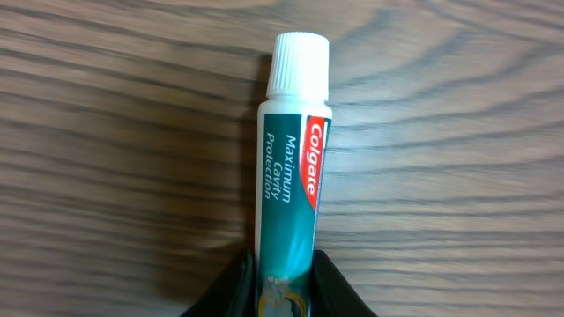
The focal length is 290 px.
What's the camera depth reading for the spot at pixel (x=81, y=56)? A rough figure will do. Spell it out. nine centimetres
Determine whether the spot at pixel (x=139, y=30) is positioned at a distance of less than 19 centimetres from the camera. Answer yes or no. yes
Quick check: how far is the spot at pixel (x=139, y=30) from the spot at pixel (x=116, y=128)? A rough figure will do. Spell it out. three centimetres
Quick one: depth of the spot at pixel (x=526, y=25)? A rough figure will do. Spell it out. ten centimetres
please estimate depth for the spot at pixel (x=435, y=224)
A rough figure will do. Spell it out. ten centimetres
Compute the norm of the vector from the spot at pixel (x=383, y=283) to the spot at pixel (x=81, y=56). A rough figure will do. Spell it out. thirteen centimetres
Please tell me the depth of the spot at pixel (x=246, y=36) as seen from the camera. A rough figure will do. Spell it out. ten centimetres
